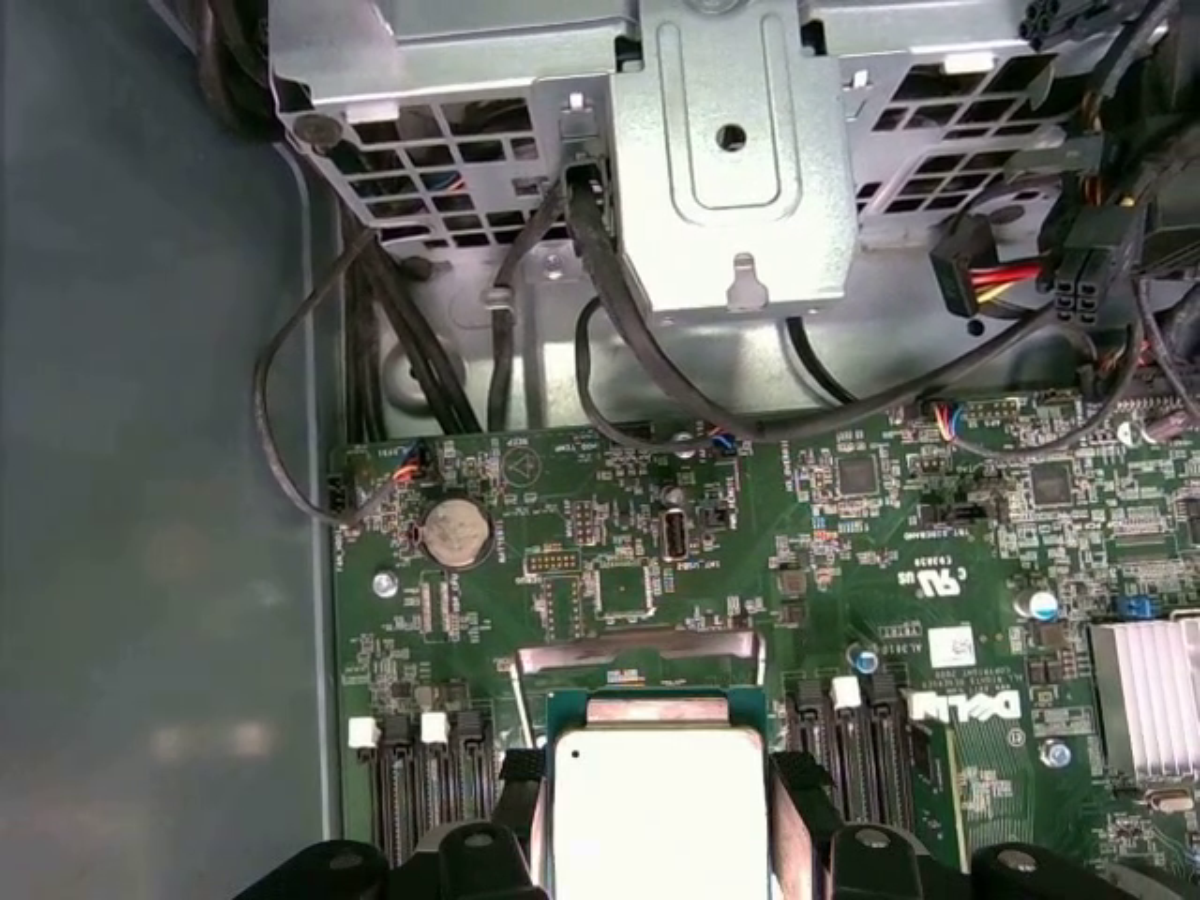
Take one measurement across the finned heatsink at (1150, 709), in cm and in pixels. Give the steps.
True span ≈ 4.3 cm
Edge pixels: (1145, 624), (1155, 777)
Span in pixels = sqrt((1155 - 1145)^2 + (777 - 624)^2) = 153 px
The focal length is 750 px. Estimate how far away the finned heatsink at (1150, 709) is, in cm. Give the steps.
Distance from the camera = focal length * true span / span in pixels = 750 * 4.3 / 153 = 21.1 cm
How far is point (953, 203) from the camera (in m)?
0.235
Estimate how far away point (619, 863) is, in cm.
14.5
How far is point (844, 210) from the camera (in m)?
0.151
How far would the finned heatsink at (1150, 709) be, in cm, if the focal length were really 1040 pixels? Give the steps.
Distance from the camera = focal length * true span / span in pixels = 1040 * 4.3 / 153 = 29.2 cm
